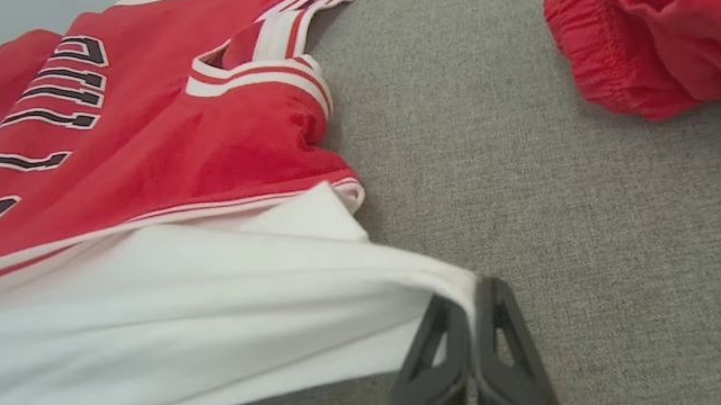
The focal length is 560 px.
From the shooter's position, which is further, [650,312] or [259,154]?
[259,154]

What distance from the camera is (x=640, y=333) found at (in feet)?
0.443

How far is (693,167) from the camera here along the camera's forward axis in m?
0.158

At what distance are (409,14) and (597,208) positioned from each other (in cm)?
15.7

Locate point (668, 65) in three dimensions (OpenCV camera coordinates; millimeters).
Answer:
(92, -42, 154)

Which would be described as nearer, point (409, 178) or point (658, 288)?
point (658, 288)

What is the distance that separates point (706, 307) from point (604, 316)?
0.090ft

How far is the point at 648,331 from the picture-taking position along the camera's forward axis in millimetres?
134

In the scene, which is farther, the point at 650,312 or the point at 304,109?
the point at 304,109

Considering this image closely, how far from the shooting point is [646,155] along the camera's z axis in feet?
0.550

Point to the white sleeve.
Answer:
(143,330)

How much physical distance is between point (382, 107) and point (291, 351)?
0.392 feet

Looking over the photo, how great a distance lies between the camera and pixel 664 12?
120 millimetres

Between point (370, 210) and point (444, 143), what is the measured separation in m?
0.037

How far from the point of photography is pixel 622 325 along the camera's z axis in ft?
0.455

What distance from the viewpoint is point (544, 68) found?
21.3 cm

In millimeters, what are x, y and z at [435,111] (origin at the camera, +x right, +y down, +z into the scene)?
(29, -35, 217)

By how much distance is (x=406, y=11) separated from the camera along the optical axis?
282 millimetres
